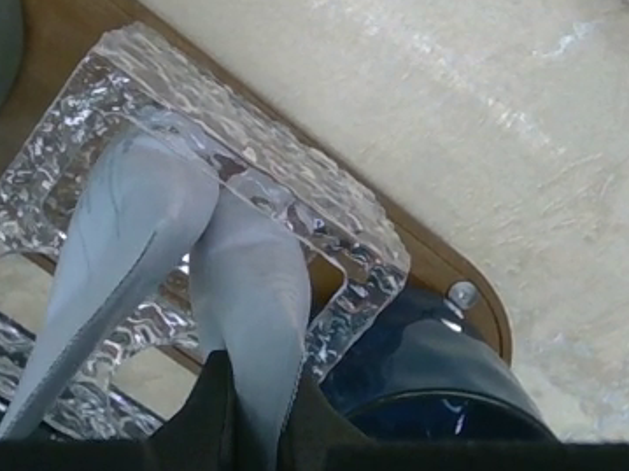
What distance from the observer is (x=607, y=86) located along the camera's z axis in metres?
0.302

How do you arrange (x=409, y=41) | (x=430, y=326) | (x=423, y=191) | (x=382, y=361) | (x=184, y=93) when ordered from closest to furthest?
(x=184, y=93) → (x=382, y=361) → (x=430, y=326) → (x=409, y=41) → (x=423, y=191)

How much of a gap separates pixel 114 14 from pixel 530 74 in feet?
0.524

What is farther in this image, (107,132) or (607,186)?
(607,186)

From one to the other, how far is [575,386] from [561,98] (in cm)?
12.9

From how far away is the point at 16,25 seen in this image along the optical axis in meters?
0.238

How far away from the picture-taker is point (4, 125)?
0.860 feet

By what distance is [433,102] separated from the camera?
0.298 m

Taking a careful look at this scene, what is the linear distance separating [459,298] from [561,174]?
0.068 metres

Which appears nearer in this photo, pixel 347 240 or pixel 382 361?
pixel 347 240

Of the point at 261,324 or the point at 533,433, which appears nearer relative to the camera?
the point at 261,324

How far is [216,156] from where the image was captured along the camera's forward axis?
19.0 centimetres

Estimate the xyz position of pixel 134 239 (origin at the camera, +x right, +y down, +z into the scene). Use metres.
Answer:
(-0.035, 0.001, 0.147)

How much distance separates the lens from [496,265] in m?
0.324

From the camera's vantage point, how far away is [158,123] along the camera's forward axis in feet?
0.604

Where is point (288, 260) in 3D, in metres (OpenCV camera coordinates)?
(-0.006, 0.005, 0.155)

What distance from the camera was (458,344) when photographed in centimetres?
25.0

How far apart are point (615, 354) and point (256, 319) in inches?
10.04

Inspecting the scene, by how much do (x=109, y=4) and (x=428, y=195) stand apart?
0.475 feet

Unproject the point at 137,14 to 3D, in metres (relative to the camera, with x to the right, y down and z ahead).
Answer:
(-0.061, -0.076, 0.254)

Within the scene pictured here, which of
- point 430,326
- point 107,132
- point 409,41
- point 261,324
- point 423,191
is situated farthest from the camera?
point 423,191

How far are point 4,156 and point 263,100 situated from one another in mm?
99

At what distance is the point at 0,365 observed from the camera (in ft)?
0.678
